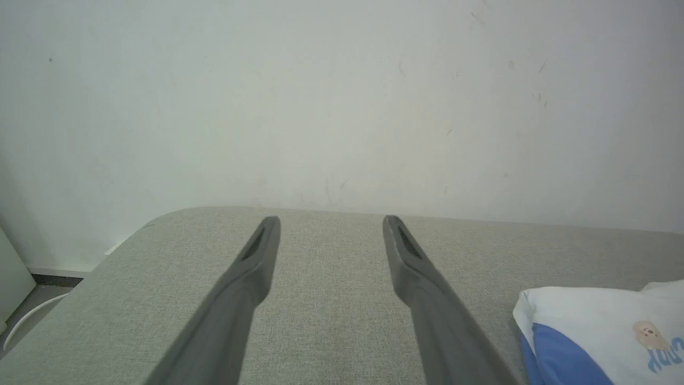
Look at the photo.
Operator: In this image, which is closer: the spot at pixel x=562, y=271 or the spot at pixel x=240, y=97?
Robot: the spot at pixel x=562, y=271
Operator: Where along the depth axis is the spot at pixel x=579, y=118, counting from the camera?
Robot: 51.4 centimetres
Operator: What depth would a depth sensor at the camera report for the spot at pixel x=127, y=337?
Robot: 22.5 centimetres
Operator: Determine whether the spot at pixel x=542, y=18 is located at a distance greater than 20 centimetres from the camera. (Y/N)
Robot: Y
